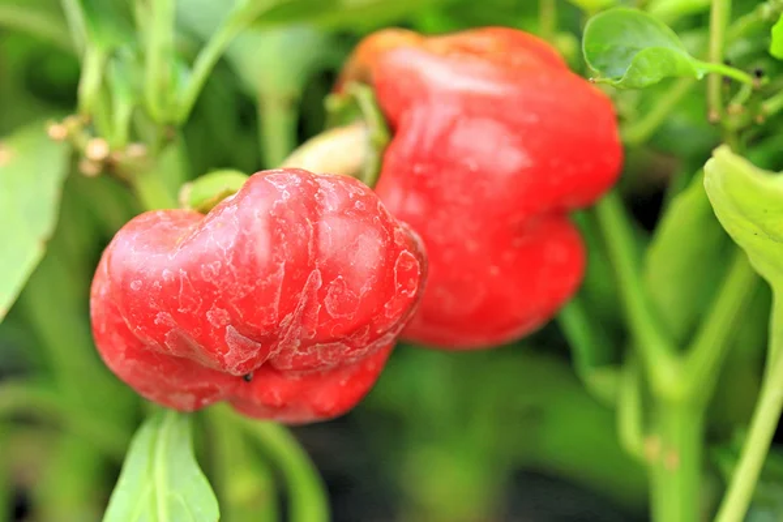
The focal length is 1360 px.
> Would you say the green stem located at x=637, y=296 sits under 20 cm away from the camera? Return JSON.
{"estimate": false}
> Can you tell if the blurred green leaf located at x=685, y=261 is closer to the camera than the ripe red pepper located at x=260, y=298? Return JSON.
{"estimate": false}
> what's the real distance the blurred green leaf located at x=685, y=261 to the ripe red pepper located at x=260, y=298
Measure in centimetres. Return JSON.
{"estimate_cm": 12.3}
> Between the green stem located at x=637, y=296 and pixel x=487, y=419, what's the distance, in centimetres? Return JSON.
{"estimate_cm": 11.9}
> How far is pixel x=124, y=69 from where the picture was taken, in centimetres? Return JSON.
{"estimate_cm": 34.0}
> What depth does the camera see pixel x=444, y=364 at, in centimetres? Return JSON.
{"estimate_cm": 45.1}
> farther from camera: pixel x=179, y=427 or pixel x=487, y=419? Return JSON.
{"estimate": "pixel x=487, y=419"}
